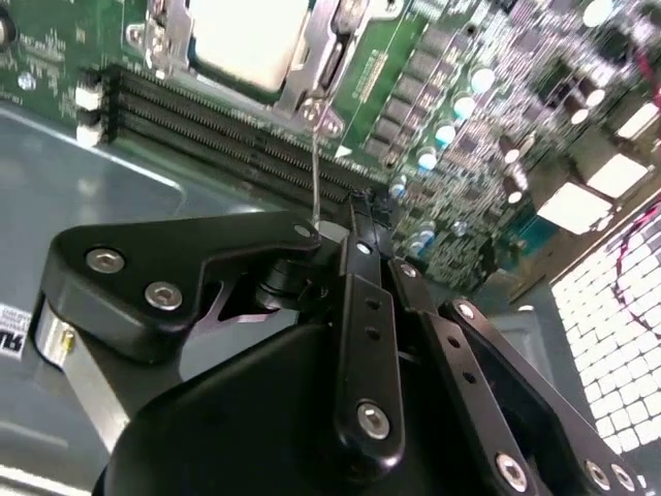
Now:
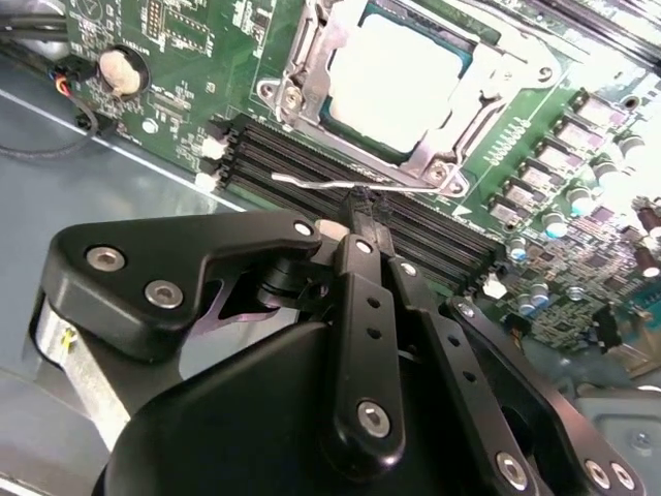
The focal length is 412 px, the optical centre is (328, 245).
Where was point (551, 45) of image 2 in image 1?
out of view
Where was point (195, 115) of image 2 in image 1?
[70, 66]
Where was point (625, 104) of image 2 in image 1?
[466, 32]
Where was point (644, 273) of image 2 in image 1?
[509, 199]
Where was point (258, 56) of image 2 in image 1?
[122, 1]
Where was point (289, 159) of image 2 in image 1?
[170, 108]
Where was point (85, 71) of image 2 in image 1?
out of view
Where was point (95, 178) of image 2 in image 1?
out of view
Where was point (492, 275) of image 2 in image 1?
hidden
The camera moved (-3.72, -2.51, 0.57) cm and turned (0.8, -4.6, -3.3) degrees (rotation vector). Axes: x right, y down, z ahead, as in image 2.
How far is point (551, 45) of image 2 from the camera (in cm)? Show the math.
In image 1: out of view, so can't triangulate
Depth by eye ≈ 13.9 cm
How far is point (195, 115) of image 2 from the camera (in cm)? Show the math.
In image 1: (70, 66)
Lens distortion: small
With the camera's turn undone = (70, 66) rotated by (-0.8, 4.6, 3.3) degrees = (125, 68)
Parallax in x = 125 - 195 = -70 px
Pixels from centre = 125 - 328 = -203 px
Depth = (focal length × move right - pixels from centre × move ahead) / parallax = (412 × (-3.72) - (-203) × 0.57) / (-70) = (-1532.64 - (-115.71)) / (-70) = -1416.93 / (-70) = 20.2 cm
